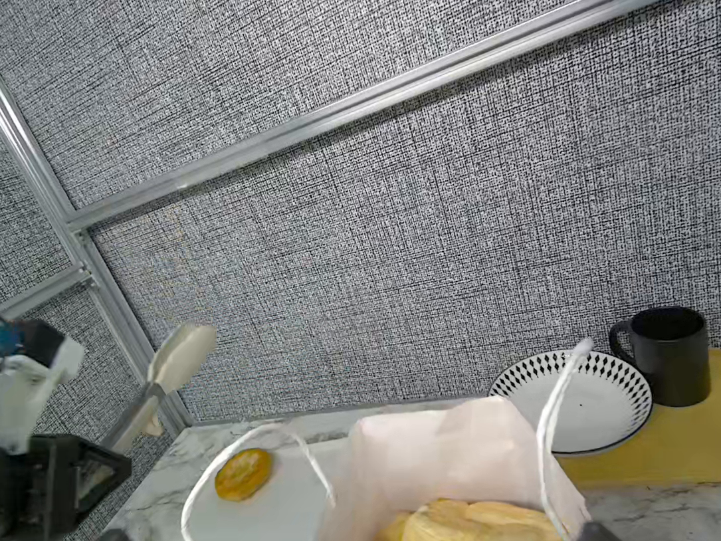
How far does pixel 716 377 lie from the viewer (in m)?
0.618

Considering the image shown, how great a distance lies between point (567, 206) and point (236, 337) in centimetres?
64.9

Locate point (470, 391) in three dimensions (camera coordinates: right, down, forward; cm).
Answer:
(19.8, 20.7, 80.5)

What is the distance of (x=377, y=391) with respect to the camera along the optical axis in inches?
34.01

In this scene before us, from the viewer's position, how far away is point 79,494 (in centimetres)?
31.1

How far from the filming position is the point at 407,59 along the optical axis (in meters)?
0.621

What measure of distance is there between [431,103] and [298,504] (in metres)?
0.592

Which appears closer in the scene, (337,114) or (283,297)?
(337,114)

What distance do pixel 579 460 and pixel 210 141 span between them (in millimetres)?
708

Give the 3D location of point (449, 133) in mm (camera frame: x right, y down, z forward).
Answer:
(124, -178, 648)

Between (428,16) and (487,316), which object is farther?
(487,316)

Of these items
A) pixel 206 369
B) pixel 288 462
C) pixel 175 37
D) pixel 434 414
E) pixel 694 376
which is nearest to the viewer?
pixel 434 414

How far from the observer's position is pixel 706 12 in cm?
52.6

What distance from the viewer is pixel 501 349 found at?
75.8 cm

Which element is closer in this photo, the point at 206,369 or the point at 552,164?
the point at 552,164

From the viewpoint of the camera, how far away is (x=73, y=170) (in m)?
0.858

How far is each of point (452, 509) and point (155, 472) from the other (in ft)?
2.653

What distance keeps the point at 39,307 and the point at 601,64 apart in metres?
0.984

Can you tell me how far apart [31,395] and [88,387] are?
65.8cm

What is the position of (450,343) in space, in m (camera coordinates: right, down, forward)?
(0.156, 0.123, 0.783)

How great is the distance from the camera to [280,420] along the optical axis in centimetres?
92.0

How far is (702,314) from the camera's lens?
649 mm

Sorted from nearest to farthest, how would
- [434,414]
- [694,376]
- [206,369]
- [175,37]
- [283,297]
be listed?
1. [434,414]
2. [694,376]
3. [175,37]
4. [283,297]
5. [206,369]
